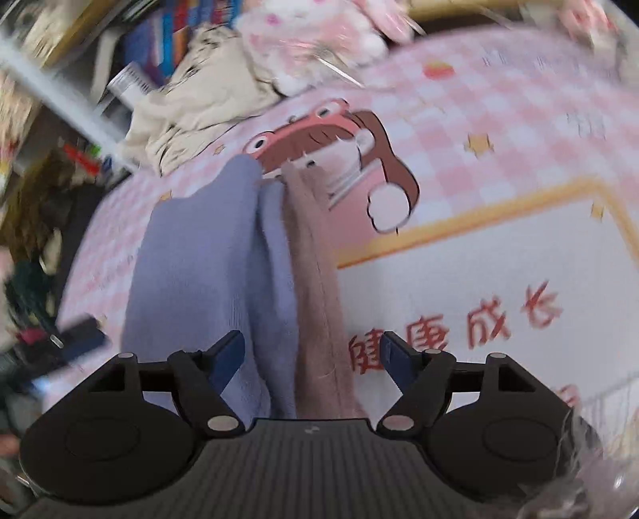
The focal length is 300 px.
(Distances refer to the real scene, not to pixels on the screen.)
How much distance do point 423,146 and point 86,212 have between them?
0.729m

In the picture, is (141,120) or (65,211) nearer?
(141,120)

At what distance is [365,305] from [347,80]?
29.2cm

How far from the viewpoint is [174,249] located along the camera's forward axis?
0.636 ft

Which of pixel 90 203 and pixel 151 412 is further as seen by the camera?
pixel 90 203

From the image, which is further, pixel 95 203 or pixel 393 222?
pixel 95 203

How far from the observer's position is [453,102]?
233 mm

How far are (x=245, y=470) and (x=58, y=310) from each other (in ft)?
2.294

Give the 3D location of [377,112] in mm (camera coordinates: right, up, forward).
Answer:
(68, 157, 270)

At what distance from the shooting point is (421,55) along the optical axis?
0.290m

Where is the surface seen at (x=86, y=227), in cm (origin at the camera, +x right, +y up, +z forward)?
(-53.7, 9.4, 56.2)

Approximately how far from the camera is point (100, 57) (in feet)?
1.084

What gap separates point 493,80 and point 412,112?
10.6 centimetres

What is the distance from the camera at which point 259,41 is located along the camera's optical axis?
294 mm

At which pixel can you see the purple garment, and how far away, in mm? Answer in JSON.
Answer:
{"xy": [199, 255], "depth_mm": 179}

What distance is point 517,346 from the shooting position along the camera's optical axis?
13.4 centimetres

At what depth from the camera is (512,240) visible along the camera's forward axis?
160 millimetres

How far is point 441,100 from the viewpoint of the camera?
0.240 m
